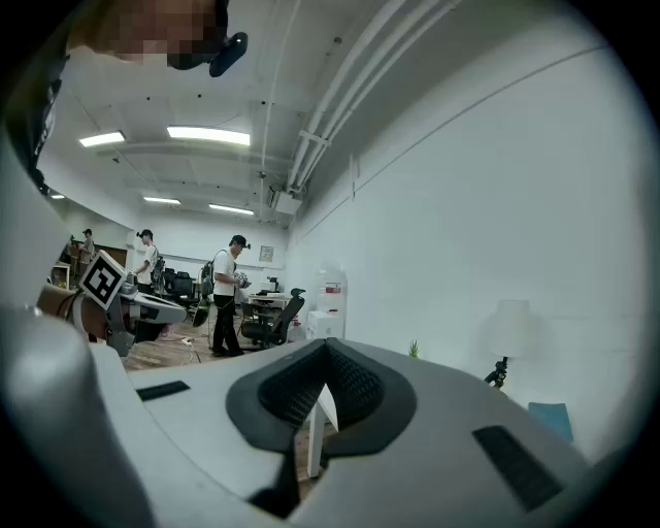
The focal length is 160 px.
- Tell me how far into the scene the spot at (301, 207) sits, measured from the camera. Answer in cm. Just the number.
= 436.4
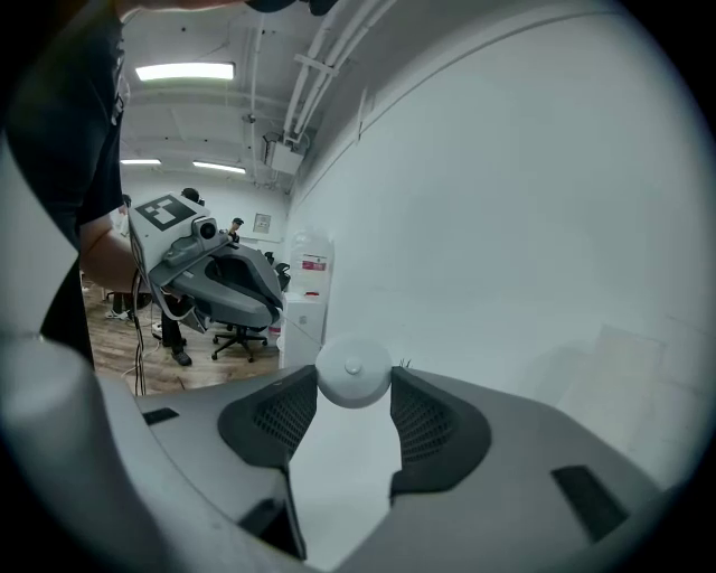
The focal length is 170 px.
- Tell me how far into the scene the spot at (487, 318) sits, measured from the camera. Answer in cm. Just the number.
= 34.6
